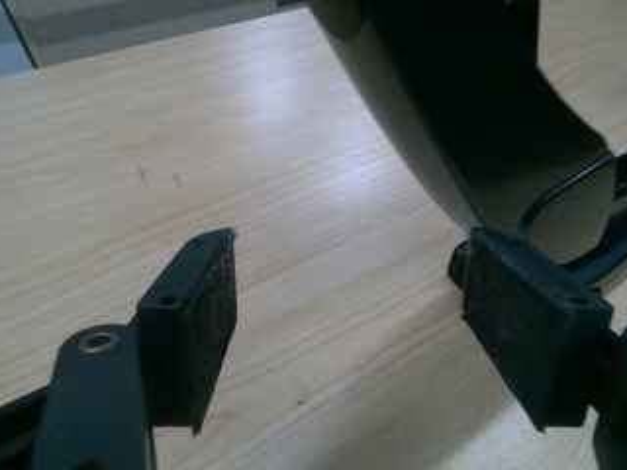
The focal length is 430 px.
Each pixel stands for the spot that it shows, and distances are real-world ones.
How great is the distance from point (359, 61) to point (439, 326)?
133mm

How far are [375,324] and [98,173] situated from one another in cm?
22.1

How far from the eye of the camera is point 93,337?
67 mm

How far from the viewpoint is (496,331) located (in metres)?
0.09

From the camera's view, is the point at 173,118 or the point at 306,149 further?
the point at 173,118

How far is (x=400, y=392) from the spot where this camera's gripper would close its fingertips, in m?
0.08

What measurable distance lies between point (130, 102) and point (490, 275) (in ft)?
1.21

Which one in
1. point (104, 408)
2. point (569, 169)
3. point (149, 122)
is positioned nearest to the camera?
point (104, 408)

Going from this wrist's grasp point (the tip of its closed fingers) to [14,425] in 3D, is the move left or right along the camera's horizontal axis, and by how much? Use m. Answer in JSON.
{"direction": "left", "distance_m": 0.052}

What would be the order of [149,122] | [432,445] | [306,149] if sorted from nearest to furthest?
[432,445] → [306,149] → [149,122]

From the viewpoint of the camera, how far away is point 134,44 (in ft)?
4.40

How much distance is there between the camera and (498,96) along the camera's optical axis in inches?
3.72

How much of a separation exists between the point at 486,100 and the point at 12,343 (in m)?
0.22

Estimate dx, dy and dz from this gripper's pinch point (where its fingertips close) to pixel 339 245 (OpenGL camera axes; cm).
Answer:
(0.6, 0.0, -11.5)

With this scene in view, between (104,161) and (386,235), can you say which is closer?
(386,235)

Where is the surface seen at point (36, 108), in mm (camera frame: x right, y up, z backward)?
(-251, 114, -374)

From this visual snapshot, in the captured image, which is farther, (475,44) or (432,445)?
(432,445)

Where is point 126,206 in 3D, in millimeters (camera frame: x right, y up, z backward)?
(-117, 18, -262)

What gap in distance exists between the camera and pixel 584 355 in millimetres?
70

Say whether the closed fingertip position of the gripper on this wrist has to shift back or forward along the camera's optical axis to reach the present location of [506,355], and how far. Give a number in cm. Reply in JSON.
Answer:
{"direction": "back", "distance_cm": 2.7}

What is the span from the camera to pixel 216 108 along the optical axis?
0.36m

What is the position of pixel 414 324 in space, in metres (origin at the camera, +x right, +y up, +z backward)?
(0.045, -0.039, -0.189)

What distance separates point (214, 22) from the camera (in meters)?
1.45

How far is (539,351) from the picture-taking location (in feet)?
0.25

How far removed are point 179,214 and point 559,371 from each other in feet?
0.73

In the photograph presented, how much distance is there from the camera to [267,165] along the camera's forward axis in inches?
11.37

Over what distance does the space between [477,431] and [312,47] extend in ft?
1.34
